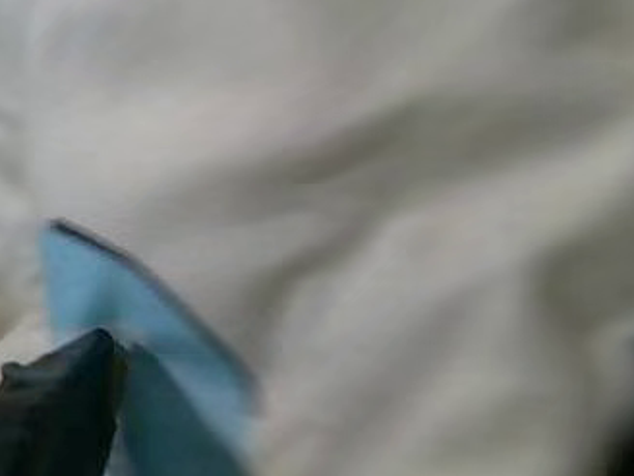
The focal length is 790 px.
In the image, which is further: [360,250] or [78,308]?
[78,308]

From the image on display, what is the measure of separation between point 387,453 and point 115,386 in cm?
3.7

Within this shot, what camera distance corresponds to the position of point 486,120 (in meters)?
0.087

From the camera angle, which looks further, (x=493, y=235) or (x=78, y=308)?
(x=78, y=308)

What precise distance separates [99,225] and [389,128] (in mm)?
44

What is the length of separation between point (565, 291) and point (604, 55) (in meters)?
0.026

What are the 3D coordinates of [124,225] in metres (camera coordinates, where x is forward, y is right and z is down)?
(0.105, -0.026, -0.002)

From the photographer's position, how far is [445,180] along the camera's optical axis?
0.089 metres

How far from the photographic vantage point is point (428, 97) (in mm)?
87

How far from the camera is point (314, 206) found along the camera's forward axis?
0.305 feet

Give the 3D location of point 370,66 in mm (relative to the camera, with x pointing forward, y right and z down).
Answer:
(88, 6, -19)

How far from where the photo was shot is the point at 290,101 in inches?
3.58

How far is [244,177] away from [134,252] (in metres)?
0.021

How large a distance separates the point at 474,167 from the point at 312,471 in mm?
41

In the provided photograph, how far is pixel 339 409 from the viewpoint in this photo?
3.67 inches

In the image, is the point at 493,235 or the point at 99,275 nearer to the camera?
the point at 493,235

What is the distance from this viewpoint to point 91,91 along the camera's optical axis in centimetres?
10.7

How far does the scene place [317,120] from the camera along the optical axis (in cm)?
8.9

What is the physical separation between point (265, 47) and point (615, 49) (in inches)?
1.54

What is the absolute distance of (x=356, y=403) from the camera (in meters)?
0.092

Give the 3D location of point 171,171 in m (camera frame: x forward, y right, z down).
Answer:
(0.099, -0.019, -0.008)
